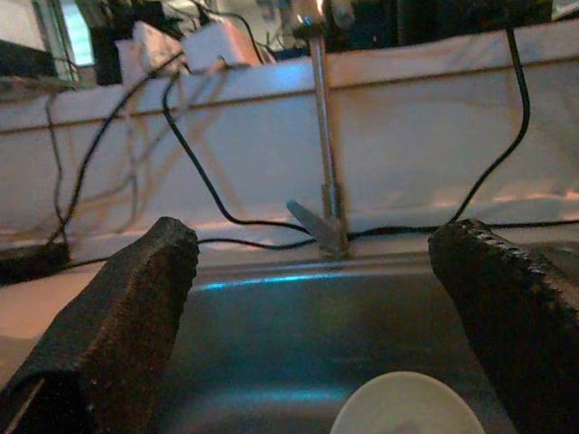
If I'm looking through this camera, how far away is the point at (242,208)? 491 millimetres
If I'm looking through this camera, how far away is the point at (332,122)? 447 millimetres
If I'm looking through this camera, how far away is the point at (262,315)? 429 millimetres
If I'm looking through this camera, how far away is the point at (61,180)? 503 millimetres
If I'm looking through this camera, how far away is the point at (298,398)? 434 millimetres
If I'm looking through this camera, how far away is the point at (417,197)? 471 millimetres
